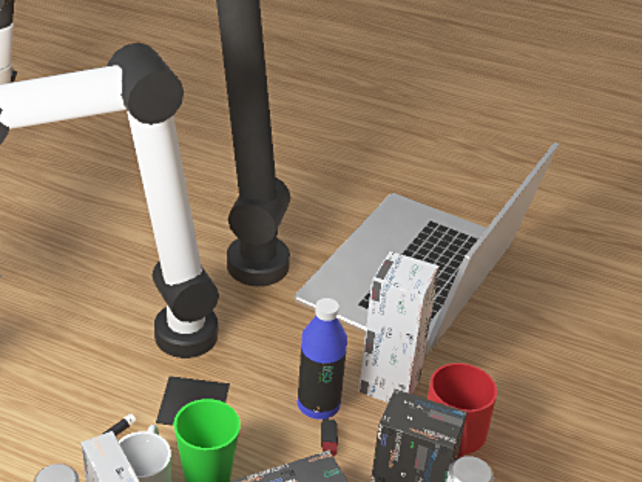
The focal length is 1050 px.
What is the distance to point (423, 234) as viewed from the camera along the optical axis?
1.808 metres

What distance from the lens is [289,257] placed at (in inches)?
67.24

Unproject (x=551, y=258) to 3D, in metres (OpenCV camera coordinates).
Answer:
(0.387, 0.030, 1.798)

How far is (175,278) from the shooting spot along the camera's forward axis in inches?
58.19

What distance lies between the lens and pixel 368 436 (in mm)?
1463

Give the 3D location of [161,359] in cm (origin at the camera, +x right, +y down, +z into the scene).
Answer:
(-23.8, 17.6, 155.2)

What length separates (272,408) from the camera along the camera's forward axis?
1.491 meters

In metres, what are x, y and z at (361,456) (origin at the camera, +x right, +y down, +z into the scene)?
(0.055, 0.292, 1.435)

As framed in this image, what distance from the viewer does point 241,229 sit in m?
1.633

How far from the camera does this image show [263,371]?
1546mm

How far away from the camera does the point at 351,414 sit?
1.492 m

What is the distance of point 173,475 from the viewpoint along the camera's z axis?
1.387 m
